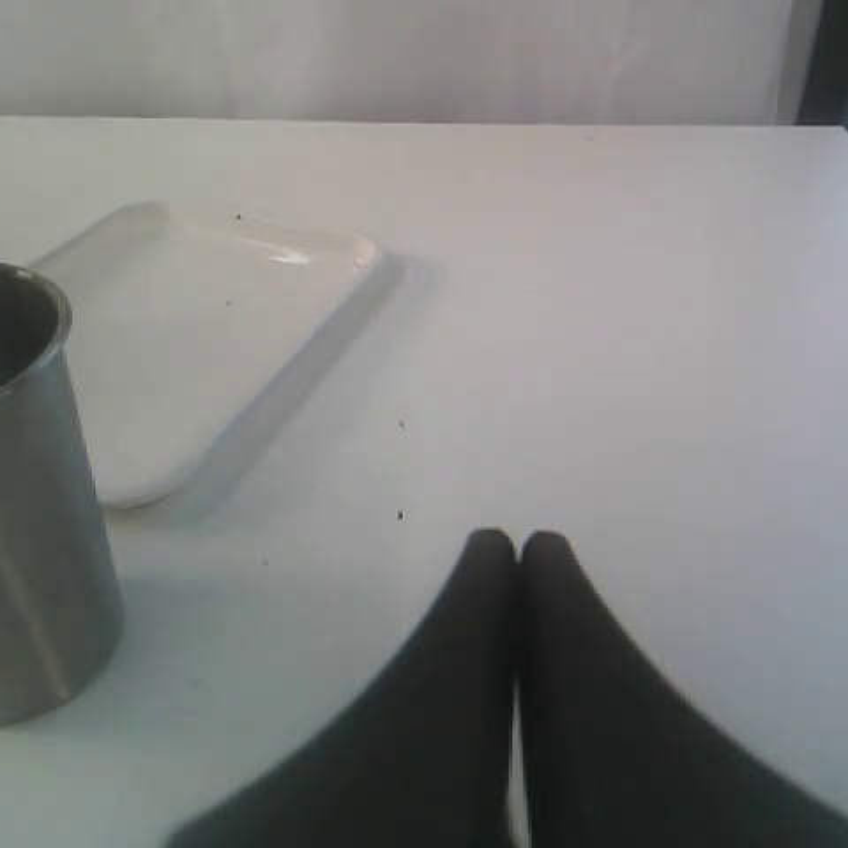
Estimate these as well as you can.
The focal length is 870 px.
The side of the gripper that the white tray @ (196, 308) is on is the left.
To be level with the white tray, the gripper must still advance 36.9 cm.
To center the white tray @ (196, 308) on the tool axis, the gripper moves 16.8 cm to the left and 5.5 cm down.
